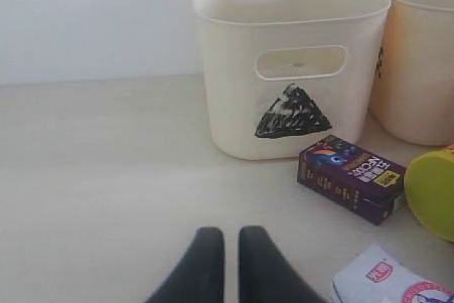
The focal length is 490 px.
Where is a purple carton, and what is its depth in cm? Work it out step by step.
Position in the image: (358, 179)
Edge pixels: (302, 152), (401, 201)
Apparent size = √((401 − 302)² + (201 − 152)²) = 110 px
Actual size ≈ 9.2 cm
Distance = focal length × actual size / apparent size = 490 × 9.2 / 110 = 41.0 cm
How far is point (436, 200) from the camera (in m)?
0.37
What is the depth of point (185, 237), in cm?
39.3
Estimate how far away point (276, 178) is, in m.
0.46
